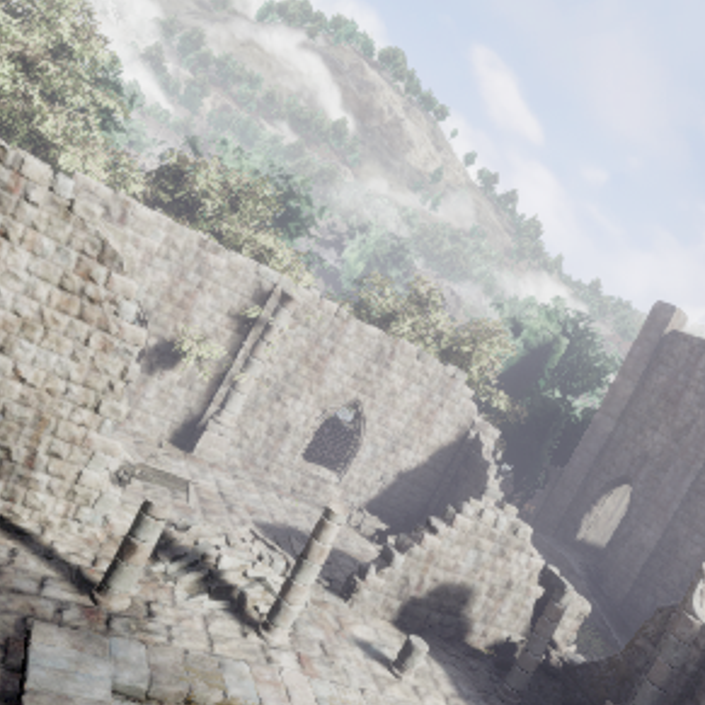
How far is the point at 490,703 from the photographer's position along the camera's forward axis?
62.5ft

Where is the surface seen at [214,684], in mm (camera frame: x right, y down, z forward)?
(-2375, 5996, 14151)

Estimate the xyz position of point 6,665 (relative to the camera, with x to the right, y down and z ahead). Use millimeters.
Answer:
(-5244, 4971, 13086)

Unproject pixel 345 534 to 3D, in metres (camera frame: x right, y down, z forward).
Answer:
(-0.12, 6.55, 27.65)

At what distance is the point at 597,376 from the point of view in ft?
144

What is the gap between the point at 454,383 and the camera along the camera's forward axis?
3112 centimetres

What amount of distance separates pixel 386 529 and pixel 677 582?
12.7 metres

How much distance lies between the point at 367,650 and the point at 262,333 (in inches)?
498

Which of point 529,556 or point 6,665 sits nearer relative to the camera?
point 6,665

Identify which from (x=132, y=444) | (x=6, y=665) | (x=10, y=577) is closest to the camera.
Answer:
(x=6, y=665)

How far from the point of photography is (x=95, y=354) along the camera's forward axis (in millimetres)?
17904

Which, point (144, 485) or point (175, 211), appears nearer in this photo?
point (144, 485)

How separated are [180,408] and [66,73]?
12.1 m

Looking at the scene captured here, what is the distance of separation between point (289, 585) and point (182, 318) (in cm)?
1293

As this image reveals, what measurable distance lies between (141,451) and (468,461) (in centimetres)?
1225

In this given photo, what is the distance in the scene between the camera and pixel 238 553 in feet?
64.1

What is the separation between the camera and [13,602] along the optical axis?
588 inches

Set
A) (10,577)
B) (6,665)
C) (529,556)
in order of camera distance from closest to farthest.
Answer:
(6,665)
(10,577)
(529,556)

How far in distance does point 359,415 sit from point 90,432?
1348 centimetres

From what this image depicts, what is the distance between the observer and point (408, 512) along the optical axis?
31.1 metres

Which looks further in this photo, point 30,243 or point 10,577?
point 30,243

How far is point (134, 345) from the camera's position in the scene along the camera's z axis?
18056 millimetres

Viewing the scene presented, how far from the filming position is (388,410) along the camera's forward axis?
3059 centimetres
